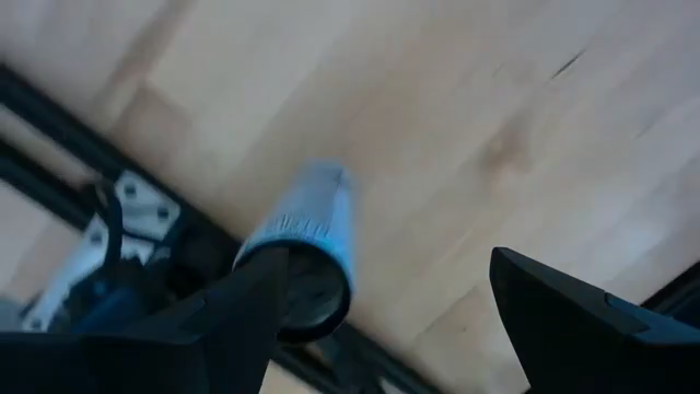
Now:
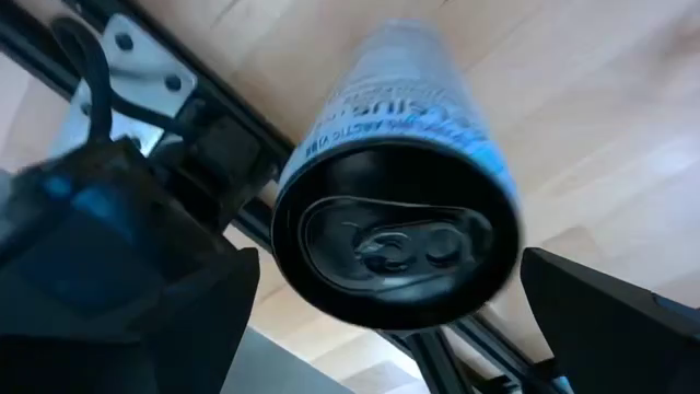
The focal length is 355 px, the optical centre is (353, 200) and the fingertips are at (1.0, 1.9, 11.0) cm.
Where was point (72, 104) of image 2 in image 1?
[85, 236]
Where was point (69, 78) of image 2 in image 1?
[85, 217]
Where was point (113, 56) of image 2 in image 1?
[123, 202]
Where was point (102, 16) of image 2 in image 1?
[115, 176]
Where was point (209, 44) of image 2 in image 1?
[189, 185]
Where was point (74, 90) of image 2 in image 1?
[87, 224]
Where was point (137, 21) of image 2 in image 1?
[139, 175]
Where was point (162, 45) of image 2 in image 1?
[156, 189]
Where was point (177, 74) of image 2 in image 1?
[166, 208]
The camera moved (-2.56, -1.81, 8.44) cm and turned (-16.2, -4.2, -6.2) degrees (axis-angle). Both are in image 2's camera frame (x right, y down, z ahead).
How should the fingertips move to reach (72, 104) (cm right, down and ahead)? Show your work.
In image 1: (85, 236)
Lens distortion: small
Corrected for the turn = (85, 236) rotated by (16.2, 4.2, 6.2) degrees = (122, 108)
Shift in x = 122 - 72 = 50 px
Pixels from centre = 122 - 353 = -231 px
Depth = (focal length * move right - pixels from centre * move ahead) / shift = (355 * (-2.56) - (-231) * 8.44) / 50 = (-908.8 - (-1949.64)) / 50 = 1040.84 / 50 = 20.8 cm
Right of the camera ~ -16.7 cm
Down from the camera ~ -5.7 cm
From the fingertips = (right, down, depth) - fingertips = (-16.7, -5.7, 20.8) - (1.0, 1.9, 11.0) = (-17.7, -7.6, 9.8) cm
Would the fingertips close on that exact spot? no
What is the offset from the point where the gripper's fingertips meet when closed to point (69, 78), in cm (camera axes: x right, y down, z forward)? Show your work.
In image 1: (85, 217)
Lens distortion: small
Corrected for the turn = (85, 217) rotated by (16.2, 4.2, 6.2) degrees = (120, 89)
Shift in x = 120 - 69 = 51 px
Pixels from centre = 120 - 353 = -233 px
Depth = (focal length * move right - pixels from centre * move ahead) / shift = (355 * (-2.56) - (-233) * 8.44) / 51 = (-908.8 - (-1966.52)) / 51 = 1057.72 / 51 = 20.7 cm
Right of the camera ~ -16.8 cm
Down from the camera ~ -7.3 cm
From the fingertips = (right, down, depth) - fingertips = (-16.8, -7.3, 20.7) - (1.0, 1.9, 11.0) = (-17.8, -9.2, 9.7) cm
Would the fingertips close on that exact spot? no
